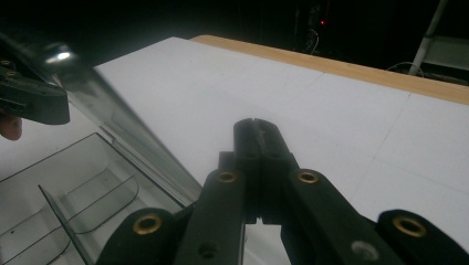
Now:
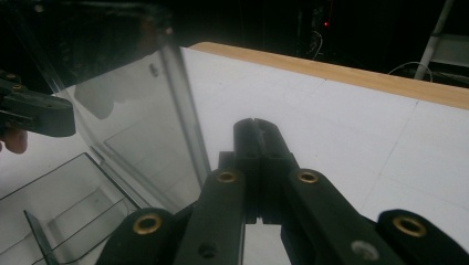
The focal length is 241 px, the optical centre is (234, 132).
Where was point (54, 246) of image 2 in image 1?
[68, 218]
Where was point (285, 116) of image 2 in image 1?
[286, 105]
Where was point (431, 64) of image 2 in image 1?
[423, 65]
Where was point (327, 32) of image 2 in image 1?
[324, 31]
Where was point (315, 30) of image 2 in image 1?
[312, 28]
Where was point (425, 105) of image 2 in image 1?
[416, 98]
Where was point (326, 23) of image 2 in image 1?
[323, 22]
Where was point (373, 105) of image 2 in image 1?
[368, 97]
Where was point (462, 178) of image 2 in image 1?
[448, 162]
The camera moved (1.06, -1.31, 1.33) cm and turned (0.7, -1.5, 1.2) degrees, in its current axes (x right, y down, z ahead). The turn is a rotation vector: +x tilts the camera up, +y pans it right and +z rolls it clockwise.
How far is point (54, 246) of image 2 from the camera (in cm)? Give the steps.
In image 1: (68, 218)
Lens distortion: small
Without the rotation = (68, 218) rotated by (-0.7, 1.5, -1.2) degrees = (78, 223)
Disparity in x = 78 - 54 = 24 px
Pixels from centre = 78 - 234 = -156 px
Depth = (focal length × move right - pixels from centre × move ahead) / disparity = (241 × 1.06 - (-156) × 1.33) / 24 = (255.46 - (-207.48)) / 24 = 462.94 / 24 = 19.3 cm
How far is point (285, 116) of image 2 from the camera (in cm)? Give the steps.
In image 1: (286, 105)
Lens distortion: small
Without the rotation = (286, 105) rotated by (-0.7, 1.5, -1.2) degrees = (292, 107)
Disparity in y = 107 - 116 = -9 px, too small to triangulate
Depth ≈ 30.4 cm
